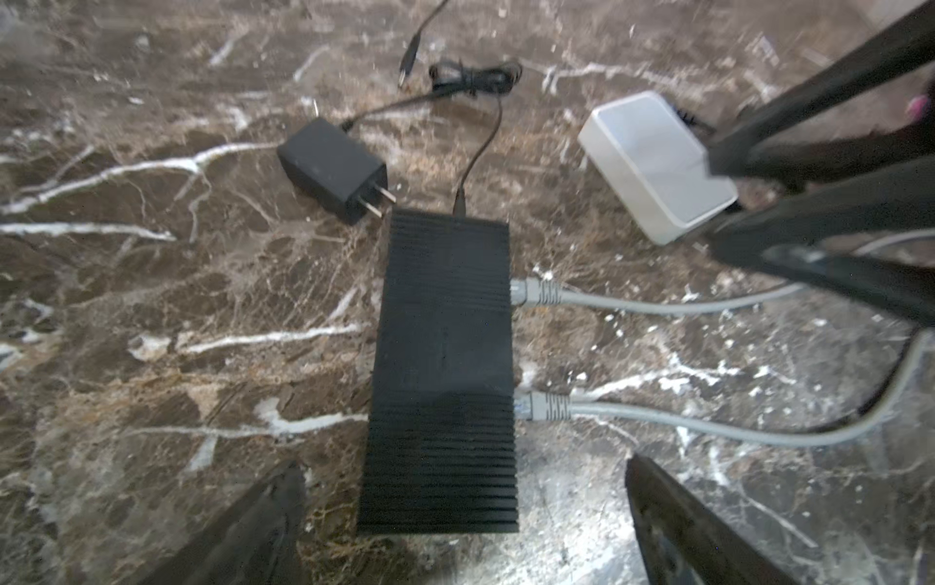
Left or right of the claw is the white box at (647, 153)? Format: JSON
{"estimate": "right"}
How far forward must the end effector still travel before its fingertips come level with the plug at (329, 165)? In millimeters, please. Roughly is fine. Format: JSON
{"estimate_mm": 129}
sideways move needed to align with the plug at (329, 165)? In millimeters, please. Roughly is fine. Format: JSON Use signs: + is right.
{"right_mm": -71}
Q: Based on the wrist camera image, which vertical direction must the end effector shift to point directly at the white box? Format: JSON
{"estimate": "up"}
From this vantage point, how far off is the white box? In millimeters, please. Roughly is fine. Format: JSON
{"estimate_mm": 233}
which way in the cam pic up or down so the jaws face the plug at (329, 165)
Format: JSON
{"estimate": "up"}
